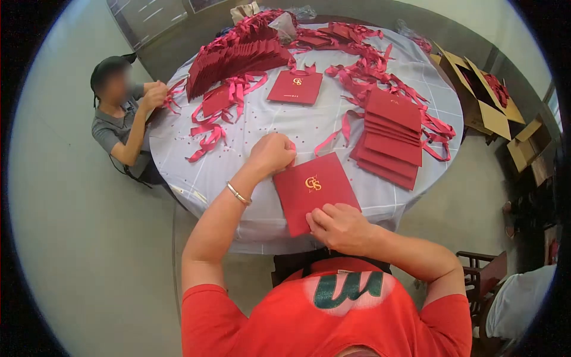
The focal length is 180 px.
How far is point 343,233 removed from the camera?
10.24 inches

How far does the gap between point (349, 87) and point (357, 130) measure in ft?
0.549

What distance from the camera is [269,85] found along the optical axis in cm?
53.0

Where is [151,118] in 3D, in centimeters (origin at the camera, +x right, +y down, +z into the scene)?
(-51.1, -22.8, 50.3)

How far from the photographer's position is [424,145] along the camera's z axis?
37.0cm

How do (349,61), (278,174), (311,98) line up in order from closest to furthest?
(278,174) < (311,98) < (349,61)

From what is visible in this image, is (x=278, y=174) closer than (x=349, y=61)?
Yes

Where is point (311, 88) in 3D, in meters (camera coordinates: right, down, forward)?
(0.062, -0.270, 0.484)

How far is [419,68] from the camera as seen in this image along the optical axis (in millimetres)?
477

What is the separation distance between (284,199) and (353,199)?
0.435ft

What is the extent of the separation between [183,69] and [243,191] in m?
0.925

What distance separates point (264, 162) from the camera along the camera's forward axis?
30.8 cm

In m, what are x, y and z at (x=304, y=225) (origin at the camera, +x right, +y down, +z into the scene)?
(0.026, 0.083, 0.327)

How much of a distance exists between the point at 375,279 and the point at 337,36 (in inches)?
33.51

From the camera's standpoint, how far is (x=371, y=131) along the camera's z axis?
352 mm

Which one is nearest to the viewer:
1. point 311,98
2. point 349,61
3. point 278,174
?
point 278,174

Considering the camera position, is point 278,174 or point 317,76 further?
point 317,76

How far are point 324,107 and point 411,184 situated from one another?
295mm

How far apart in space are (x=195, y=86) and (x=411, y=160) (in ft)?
2.339

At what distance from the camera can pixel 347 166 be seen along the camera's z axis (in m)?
0.380

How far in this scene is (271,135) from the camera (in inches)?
13.27

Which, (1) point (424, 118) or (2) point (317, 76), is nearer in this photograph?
(1) point (424, 118)

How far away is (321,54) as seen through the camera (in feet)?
1.941
